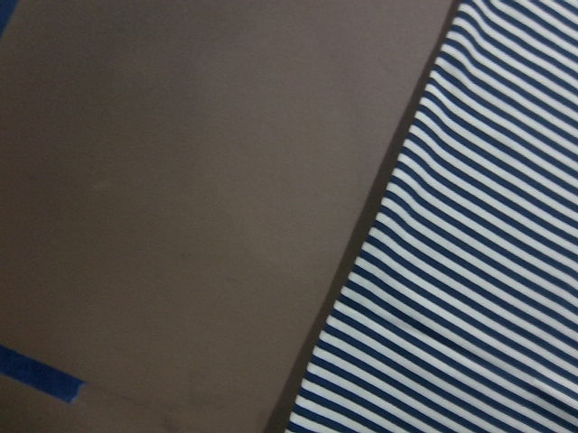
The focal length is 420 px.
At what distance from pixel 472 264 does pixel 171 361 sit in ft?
0.419

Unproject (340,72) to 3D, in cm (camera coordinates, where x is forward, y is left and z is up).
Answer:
(17.3, -2.1, 6.0)

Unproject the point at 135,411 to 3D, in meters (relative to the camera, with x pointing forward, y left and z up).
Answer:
(0.163, 0.060, -0.075)

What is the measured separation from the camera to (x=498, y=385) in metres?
0.173

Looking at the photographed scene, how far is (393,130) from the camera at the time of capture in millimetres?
173

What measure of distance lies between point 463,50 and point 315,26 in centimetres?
6.3

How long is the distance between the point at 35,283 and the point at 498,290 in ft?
0.612

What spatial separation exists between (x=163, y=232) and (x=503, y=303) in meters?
0.142

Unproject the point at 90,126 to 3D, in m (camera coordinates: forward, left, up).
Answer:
(0.168, 0.079, 0.037)

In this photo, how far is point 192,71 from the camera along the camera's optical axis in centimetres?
17.1

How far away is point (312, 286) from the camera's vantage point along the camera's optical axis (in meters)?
0.169

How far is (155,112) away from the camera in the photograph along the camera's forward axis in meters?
0.169

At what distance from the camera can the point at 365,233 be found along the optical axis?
171mm

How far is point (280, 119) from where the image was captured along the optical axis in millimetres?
171

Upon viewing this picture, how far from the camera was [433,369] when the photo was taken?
6.71 inches

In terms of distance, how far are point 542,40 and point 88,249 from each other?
0.208 meters

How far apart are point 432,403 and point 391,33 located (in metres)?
0.153

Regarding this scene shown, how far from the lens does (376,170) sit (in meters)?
0.172
